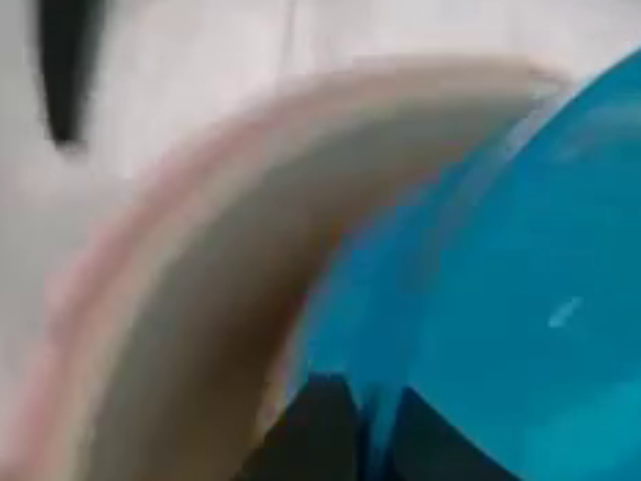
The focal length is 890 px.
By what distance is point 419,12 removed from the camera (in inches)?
12.27

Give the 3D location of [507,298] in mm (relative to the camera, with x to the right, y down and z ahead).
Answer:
(27, 9, 134)

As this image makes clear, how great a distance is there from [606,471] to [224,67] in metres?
0.18

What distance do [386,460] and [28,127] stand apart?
186mm

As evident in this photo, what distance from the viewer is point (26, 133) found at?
0.785 feet

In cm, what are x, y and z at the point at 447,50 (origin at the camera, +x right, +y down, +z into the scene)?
(4.2, -6.4, 30.9)

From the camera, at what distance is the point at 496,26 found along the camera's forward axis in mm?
322

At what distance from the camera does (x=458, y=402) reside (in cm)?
13.2

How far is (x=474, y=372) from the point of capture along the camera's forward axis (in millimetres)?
133

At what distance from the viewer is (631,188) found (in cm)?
13.8

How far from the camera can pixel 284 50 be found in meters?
0.28

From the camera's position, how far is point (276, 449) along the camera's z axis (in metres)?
0.08

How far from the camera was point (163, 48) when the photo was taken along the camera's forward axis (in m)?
0.27

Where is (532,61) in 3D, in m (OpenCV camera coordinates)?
(0.074, -0.063, 0.320)

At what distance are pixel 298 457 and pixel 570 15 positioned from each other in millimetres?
293
